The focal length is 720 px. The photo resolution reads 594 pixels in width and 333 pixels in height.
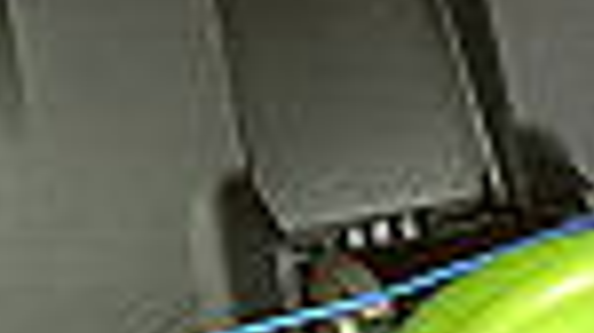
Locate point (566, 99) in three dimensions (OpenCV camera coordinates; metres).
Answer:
(0.186, -0.046, 0.534)

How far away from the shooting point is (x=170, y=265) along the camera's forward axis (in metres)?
0.398

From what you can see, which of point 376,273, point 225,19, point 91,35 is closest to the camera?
point 376,273

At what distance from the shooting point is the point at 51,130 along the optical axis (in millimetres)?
396

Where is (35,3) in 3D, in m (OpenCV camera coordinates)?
(-0.149, -0.093, 0.403)

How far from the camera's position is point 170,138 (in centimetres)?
41.4

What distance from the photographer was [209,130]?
1.381 ft

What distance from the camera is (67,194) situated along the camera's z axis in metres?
0.392

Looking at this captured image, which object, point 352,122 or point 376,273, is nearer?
point 376,273

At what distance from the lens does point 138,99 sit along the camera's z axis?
413 millimetres

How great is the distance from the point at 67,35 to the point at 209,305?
6.86 inches

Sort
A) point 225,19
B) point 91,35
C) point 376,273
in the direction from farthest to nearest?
1. point 225,19
2. point 91,35
3. point 376,273

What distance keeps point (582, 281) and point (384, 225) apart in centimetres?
37.0

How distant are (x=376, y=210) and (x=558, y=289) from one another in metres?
0.370

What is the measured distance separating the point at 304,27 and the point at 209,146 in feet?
0.409

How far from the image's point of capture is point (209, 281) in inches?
15.62

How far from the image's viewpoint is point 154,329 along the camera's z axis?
0.389 m

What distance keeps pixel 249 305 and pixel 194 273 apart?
40 millimetres

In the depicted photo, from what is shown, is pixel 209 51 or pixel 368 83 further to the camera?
pixel 368 83

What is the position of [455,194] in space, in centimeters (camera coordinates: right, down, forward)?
(10.7, 2.0, 50.9)

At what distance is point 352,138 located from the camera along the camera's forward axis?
489 millimetres

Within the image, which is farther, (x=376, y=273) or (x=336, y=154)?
(x=336, y=154)

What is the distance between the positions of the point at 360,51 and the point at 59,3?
0.204m
